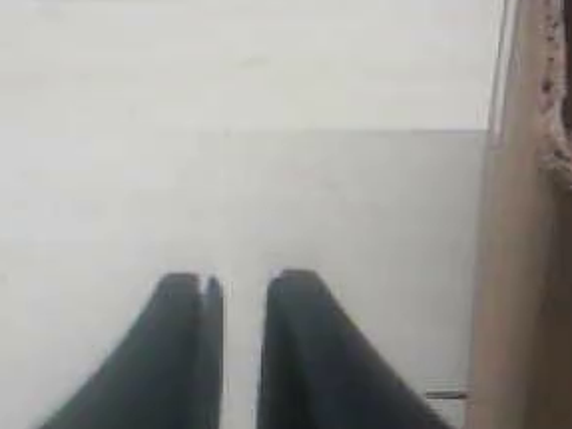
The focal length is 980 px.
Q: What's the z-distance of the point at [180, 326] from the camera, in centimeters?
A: 10.1
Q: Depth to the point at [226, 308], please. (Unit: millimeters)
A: 104
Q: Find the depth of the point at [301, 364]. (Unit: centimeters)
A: 9.3
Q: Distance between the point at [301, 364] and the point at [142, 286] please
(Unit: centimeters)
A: 30.8
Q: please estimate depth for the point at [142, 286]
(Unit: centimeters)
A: 39.5
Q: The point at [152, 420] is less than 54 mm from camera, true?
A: No.
